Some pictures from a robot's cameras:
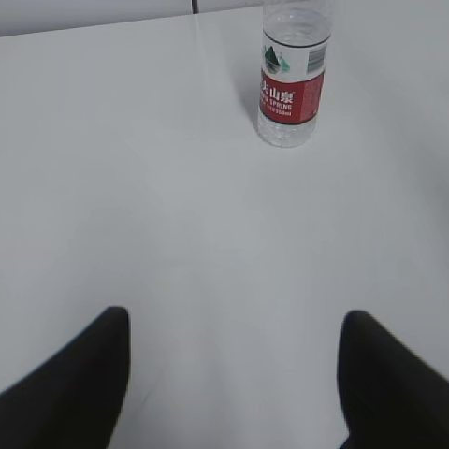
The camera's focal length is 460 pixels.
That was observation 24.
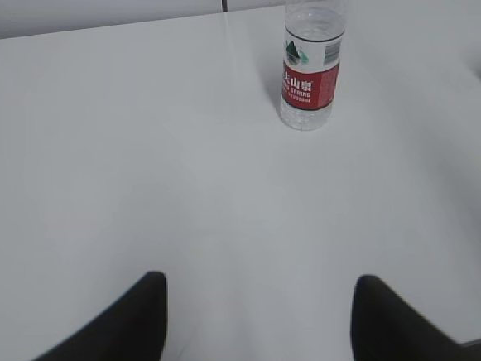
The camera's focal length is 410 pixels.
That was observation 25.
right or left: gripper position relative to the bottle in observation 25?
left
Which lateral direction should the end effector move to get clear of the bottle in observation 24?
left
